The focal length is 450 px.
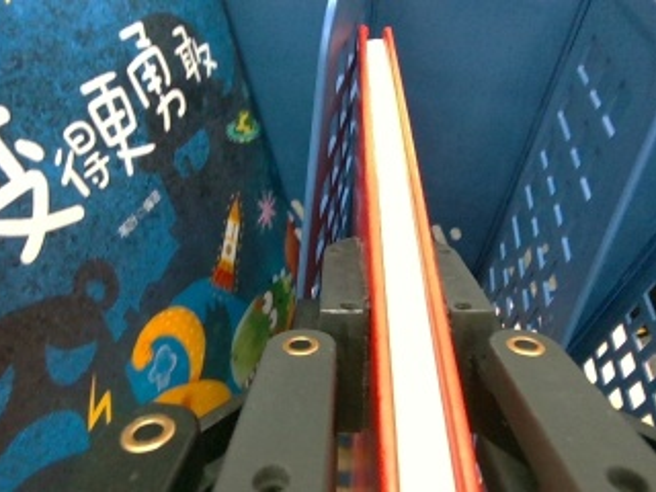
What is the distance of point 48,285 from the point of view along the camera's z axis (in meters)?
0.119

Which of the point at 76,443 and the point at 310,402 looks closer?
the point at 310,402

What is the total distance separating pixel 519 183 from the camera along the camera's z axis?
206 millimetres

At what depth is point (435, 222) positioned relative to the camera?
0.247 m

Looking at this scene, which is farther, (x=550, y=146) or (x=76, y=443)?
(x=550, y=146)

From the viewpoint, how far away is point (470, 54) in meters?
0.181

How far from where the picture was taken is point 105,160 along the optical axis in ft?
0.443

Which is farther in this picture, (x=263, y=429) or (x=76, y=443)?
(x=76, y=443)

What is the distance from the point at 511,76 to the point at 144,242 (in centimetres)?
15.9

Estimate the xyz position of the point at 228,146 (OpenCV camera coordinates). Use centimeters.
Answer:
(-4.3, -4.4, 19.7)

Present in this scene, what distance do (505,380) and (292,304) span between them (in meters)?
0.216

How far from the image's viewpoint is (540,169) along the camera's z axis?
18.2cm

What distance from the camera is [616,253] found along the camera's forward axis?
23.6 centimetres

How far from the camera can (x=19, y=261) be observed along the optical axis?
0.112m

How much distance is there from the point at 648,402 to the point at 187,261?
225mm

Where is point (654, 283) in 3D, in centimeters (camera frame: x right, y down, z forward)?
(16.9, 2.0, 22.0)

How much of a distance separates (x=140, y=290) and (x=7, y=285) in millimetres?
44

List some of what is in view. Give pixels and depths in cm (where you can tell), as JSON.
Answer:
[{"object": "dark blue book", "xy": [68, 228], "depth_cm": 12.4}, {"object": "thin red book", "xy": [402, 255]}]
